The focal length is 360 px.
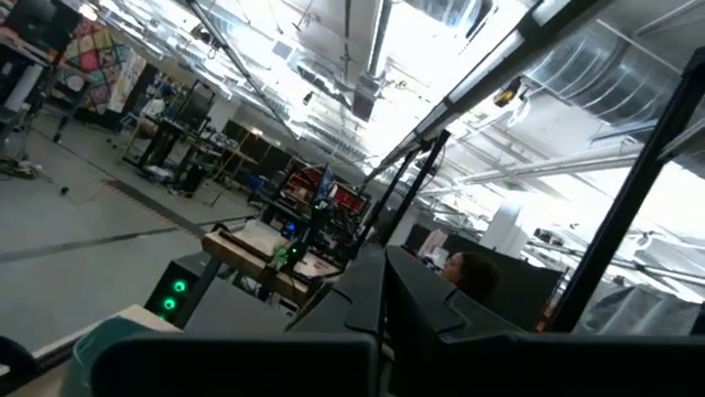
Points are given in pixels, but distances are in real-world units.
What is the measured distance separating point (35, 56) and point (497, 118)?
14.952 feet

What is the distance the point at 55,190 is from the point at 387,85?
3.543 m

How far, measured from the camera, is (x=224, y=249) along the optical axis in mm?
1668

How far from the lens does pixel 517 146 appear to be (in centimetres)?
425.2

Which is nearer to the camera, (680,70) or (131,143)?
(680,70)

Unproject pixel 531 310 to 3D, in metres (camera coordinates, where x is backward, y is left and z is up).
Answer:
(-3.119, -1.556, -0.959)

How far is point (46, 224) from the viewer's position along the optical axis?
270.3cm

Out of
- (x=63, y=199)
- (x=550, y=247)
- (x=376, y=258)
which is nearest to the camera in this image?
(x=376, y=258)

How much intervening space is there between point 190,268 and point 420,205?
12.153ft

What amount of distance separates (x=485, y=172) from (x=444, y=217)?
851 millimetres

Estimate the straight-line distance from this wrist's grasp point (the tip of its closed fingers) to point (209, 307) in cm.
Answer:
171.6

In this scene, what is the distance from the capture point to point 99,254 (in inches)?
107.32

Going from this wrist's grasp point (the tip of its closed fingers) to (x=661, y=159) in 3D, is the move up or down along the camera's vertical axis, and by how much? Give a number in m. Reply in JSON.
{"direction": "up", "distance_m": 0.096}

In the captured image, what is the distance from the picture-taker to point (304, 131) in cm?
540.0

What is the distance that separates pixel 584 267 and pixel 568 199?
437.3cm

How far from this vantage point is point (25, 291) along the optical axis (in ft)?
6.382

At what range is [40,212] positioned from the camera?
2.827 m

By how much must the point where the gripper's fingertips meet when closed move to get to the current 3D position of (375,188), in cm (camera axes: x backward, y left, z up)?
(-512.1, -28.8, 21.4)

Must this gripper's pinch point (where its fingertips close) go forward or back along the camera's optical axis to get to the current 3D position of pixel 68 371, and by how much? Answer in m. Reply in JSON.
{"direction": "forward", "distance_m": 0.384}

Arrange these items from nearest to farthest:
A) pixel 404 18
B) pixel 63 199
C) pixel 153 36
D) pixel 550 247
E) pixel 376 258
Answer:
pixel 376 258 < pixel 404 18 < pixel 63 199 < pixel 550 247 < pixel 153 36

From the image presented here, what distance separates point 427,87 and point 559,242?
264.2 centimetres

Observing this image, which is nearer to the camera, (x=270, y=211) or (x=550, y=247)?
(x=270, y=211)

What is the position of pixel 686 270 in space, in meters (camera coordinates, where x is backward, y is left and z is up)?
(-3.576, -3.366, -0.702)

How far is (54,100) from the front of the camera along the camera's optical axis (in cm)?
506.0

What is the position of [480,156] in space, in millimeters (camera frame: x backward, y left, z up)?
(-4663, -1651, 593)

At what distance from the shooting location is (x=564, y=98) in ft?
7.810
